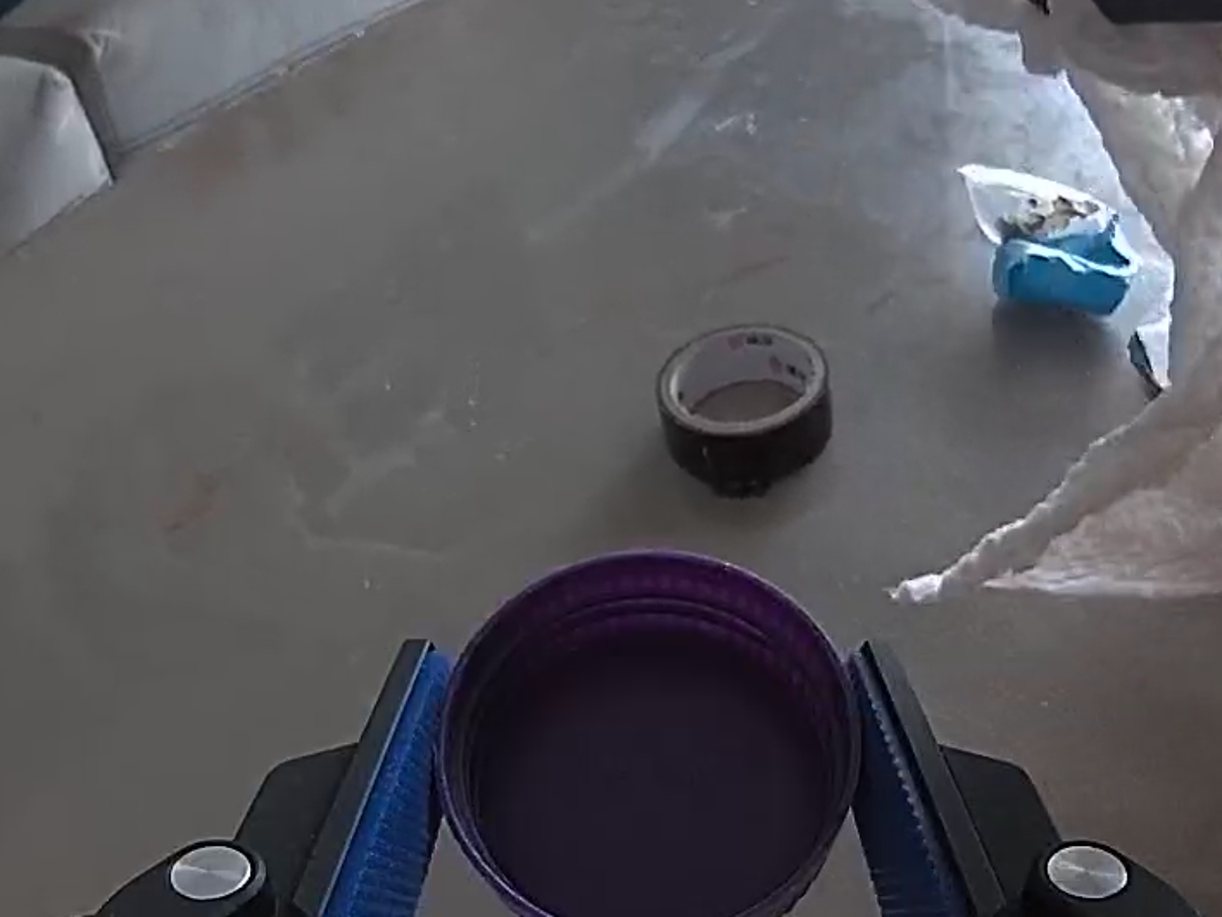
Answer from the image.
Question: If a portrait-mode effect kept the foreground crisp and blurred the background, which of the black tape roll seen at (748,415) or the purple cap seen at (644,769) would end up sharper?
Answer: the purple cap

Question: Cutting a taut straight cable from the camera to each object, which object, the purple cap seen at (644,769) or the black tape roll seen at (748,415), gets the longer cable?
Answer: the black tape roll

